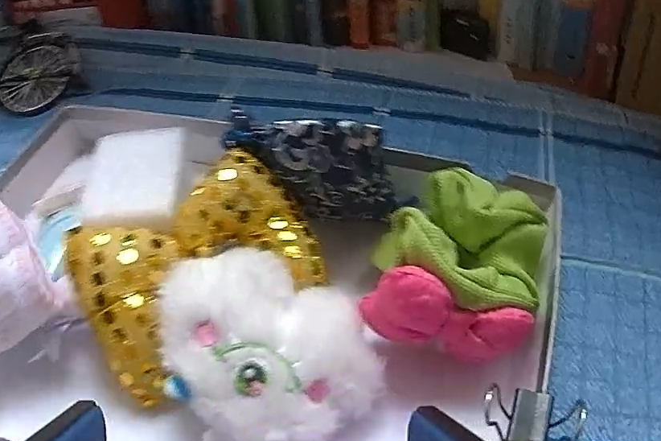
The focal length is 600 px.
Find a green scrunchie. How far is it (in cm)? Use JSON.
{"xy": [477, 236], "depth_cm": 23.7}
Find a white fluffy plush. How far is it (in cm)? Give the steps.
Pixel: (271, 363)
Edge pixels: (176, 391), (356, 308)
Span in pixels = √((356 − 176)² + (391 − 308)²) = 198 px
True span ≈ 7.8 cm
Depth = focal length × true span / span in pixels = 600 × 7.8 / 198 = 23.6 cm
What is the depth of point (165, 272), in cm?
25.6
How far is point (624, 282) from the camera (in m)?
0.267
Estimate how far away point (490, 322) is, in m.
0.218
